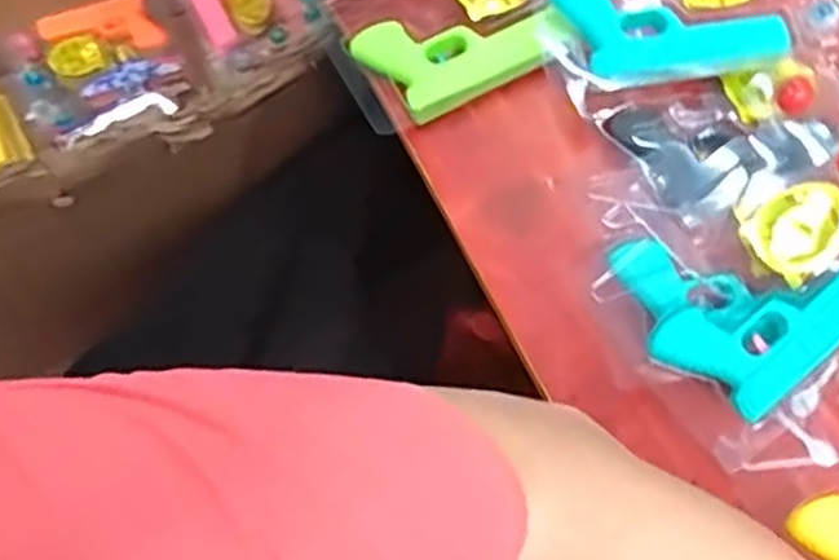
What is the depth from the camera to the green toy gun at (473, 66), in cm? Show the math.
Edge pixels: (348, 50), (570, 32)
True size parallel to the image plane ≈ 12.1 cm
Apparent size = √((570 - 348)² + (50 - 32)²) = 223 px
Focal length ≈ 830 px
Depth = focal length × true size / apparent size = 830 × 12.1 / 223 = 45.0 cm
